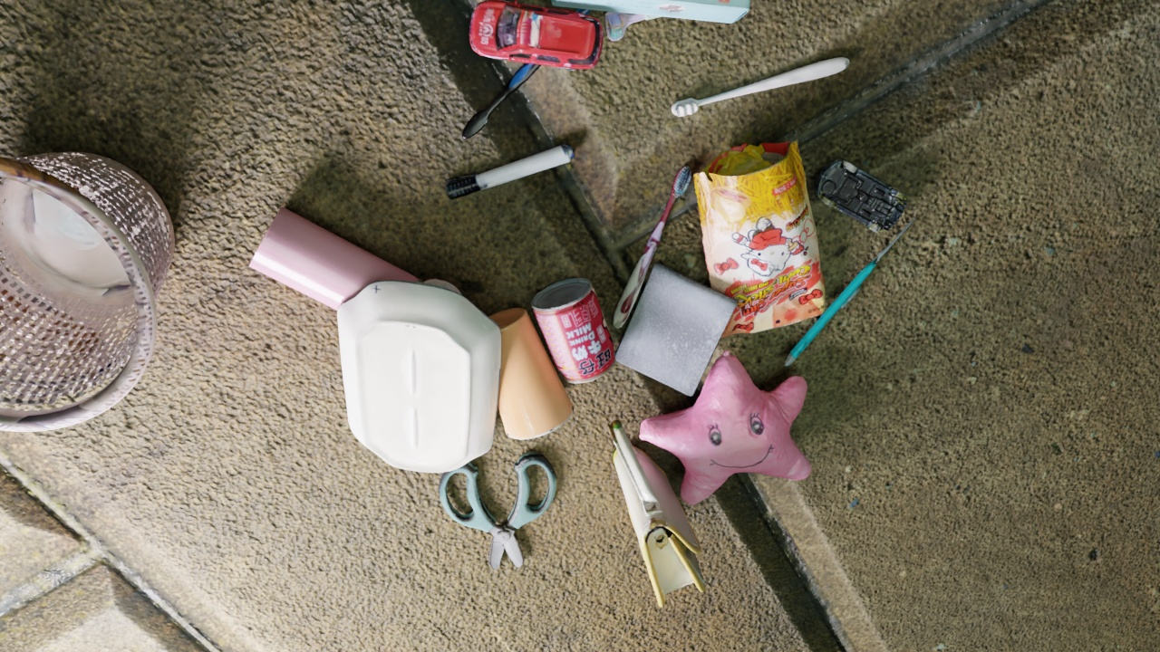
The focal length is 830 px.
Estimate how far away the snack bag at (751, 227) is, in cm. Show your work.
Edge pixels: (742, 144), (776, 328)
Physical span parallel to the image plane ≈ 19.4 cm
Span in the image = sqrt((776 - 742)^2 + (328 - 144)^2) = 187 px
Distance = focal length * physical span / span in the image = 830 * 19.4 / 187 = 86.1 cm
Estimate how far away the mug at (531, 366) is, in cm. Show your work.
Edge pixels: (495, 313), (547, 434)
Physical span parallel to the image plane ≈ 13.9 cm
Span in the image = sqrt((547 - 495)^2 + (434 - 313)^2) = 132 px
Distance = focal length * physical span / span in the image = 830 * 13.9 / 132 = 87.4 cm
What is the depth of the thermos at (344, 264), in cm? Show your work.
Edge pixels: (280, 209), (418, 281)
Physical span parallel to the image plane ≈ 15.2 cm
Span in the image = sqrt((418 - 280)^2 + (281 - 209)^2) = 156 px
Distance = focal length * physical span / span in the image = 830 * 15.2 / 156 = 80.9 cm
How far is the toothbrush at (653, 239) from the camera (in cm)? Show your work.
Edge pixels: (690, 166), (615, 328)
Physical span parallel to the image plane ≈ 18.5 cm
Span in the image = sqrt((690 - 615)^2 + (328 - 166)^2) = 179 px
Distance = focal length * physical span / span in the image = 830 * 18.5 / 179 = 85.8 cm
